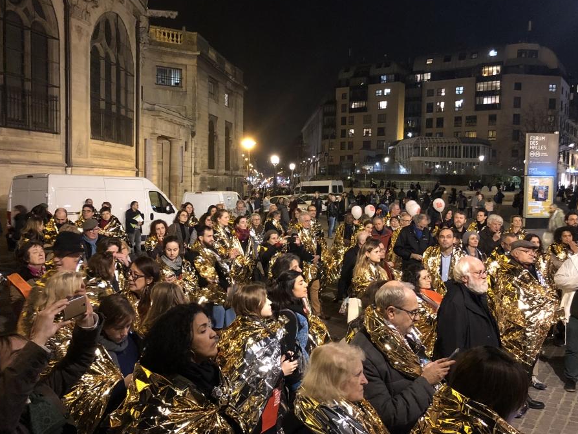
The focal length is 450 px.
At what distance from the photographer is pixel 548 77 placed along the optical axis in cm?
7666

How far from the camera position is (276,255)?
793 cm

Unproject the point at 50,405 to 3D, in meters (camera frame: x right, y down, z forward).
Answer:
(-1.12, 0.89, 2.13)

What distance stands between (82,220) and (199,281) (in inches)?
204

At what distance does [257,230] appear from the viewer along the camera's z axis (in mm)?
12472

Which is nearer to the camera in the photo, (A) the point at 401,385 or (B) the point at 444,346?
(A) the point at 401,385

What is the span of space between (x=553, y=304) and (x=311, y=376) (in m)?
4.25

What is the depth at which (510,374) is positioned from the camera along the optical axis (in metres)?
2.08

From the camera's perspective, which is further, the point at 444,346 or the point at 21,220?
the point at 21,220

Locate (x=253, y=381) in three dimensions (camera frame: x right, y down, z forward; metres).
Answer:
(-0.22, 1.01, 2.77)

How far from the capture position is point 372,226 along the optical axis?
9.11 metres

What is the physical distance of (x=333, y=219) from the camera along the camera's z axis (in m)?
20.5

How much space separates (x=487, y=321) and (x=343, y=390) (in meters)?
2.21

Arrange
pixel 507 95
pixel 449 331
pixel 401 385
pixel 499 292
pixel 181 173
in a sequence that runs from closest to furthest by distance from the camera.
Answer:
1. pixel 401 385
2. pixel 449 331
3. pixel 499 292
4. pixel 181 173
5. pixel 507 95

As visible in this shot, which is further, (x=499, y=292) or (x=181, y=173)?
(x=181, y=173)

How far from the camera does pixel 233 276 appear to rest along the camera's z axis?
7290 millimetres

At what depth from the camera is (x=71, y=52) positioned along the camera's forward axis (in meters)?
18.4

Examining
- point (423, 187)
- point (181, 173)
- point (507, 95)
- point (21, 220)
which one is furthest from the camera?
point (507, 95)

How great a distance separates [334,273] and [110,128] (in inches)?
649

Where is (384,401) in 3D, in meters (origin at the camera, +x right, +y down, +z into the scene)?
(0.57, 1.10, 2.69)

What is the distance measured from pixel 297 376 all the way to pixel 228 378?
0.94 metres

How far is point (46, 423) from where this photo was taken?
2065mm

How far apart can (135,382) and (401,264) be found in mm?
7023
